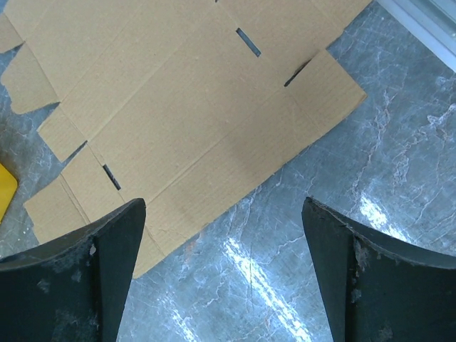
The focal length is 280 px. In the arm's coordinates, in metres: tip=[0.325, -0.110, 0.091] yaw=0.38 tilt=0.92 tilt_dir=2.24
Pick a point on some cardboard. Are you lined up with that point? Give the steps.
Cardboard: at (182, 110)
Going straight down, the gripper lands at: (257, 192)
Error right in the picture ≈ -0.066 m
Error up in the picture ≈ 0.070 m
Picture right, in the arm's axes = (cos(yaw), sin(yaw)) = (cos(0.38), sin(0.38)) = (0.929, 0.371)
Picture up, in the arm's axes = (-sin(yaw), cos(yaw)) = (-0.371, 0.929)
Move = error right · picture right + error up · picture up = -0.066 · (0.929, 0.371) + 0.070 · (-0.371, 0.929) = (-0.087, 0.041) m
Goal = tip + move = (0.325, -0.110) + (-0.087, 0.041) = (0.238, -0.069) m
Length of the move = √((-0.087)² + 0.041²) = 0.096 m
Lined up (within 0.02 m)? 0.096 ≥ 0.02, so no
